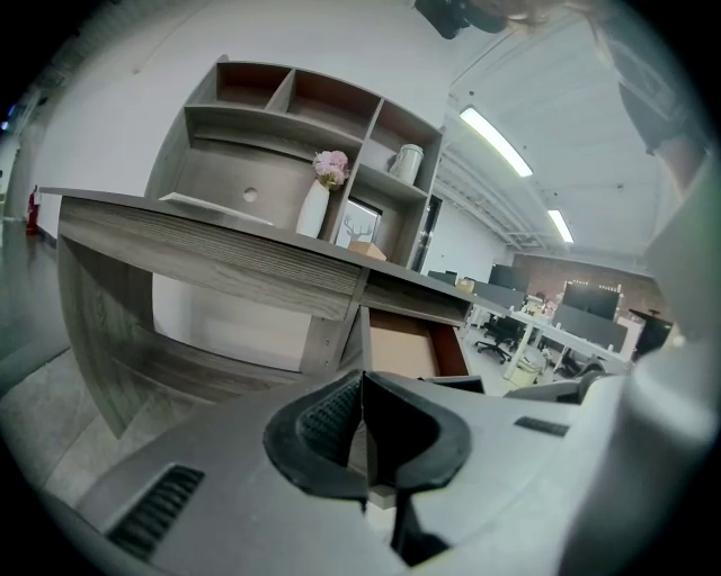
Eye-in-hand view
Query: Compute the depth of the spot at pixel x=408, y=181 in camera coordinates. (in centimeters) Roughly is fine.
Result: About 52 cm
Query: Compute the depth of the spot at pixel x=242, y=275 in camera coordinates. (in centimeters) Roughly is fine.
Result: About 16 cm
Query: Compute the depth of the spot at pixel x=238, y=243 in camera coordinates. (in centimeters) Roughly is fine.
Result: About 15 cm
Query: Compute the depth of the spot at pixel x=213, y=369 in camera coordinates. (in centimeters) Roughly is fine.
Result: About 39 cm
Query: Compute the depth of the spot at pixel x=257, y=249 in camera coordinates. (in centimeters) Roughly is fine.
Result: About 16 cm
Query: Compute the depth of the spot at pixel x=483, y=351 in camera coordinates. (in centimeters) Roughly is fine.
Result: About 237 cm
